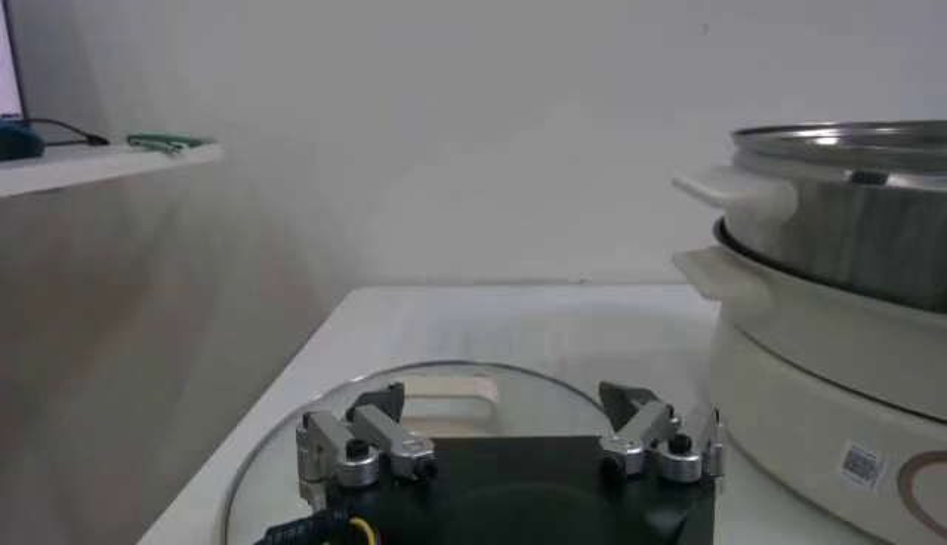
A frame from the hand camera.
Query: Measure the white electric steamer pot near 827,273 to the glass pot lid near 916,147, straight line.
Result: The 3D distance between the white electric steamer pot near 827,273 and the glass pot lid near 916,147 comes to 238 mm.
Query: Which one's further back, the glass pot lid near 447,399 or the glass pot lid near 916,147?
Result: Comparing the glass pot lid near 447,399 with the glass pot lid near 916,147, the object at greater depth is the glass pot lid near 916,147.
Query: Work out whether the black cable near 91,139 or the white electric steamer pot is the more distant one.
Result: Given the black cable near 91,139 and the white electric steamer pot, the farther one from the lens is the black cable.
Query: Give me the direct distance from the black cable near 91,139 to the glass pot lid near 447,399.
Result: As the crow flies, the black cable near 91,139 to the glass pot lid near 447,399 is 625 mm.
